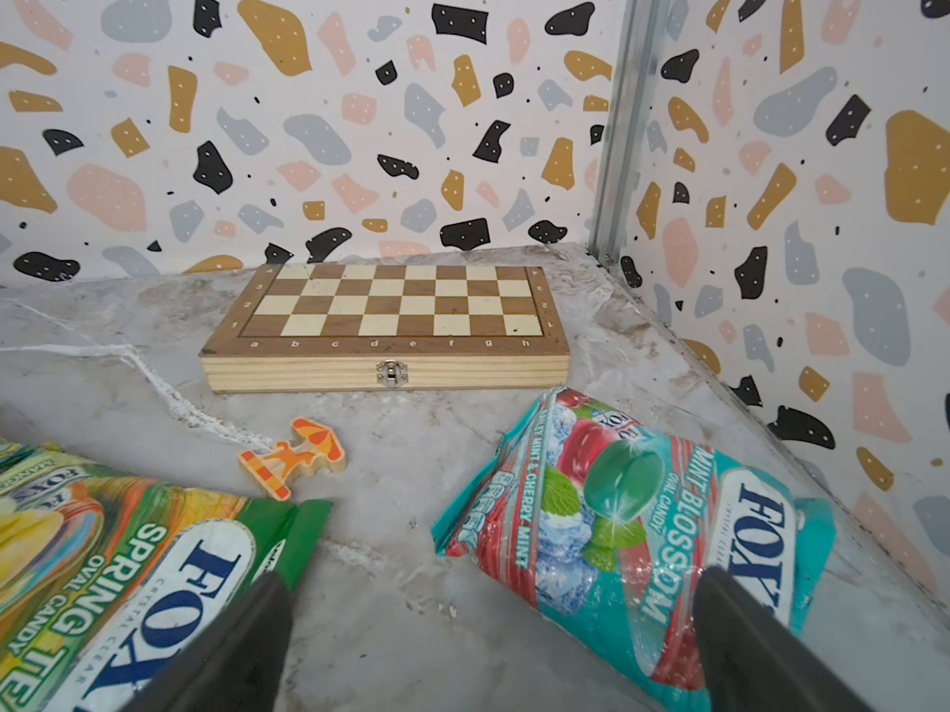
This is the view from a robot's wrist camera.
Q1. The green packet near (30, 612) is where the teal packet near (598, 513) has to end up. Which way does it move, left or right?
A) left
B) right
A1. A)

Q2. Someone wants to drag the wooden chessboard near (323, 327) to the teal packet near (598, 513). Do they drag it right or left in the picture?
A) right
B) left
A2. A)

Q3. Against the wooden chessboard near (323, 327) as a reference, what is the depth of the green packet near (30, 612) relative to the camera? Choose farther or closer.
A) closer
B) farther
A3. A)

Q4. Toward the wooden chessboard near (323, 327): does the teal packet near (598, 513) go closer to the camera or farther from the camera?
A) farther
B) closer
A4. A)

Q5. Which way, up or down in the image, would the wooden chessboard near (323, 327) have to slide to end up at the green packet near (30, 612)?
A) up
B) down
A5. B)

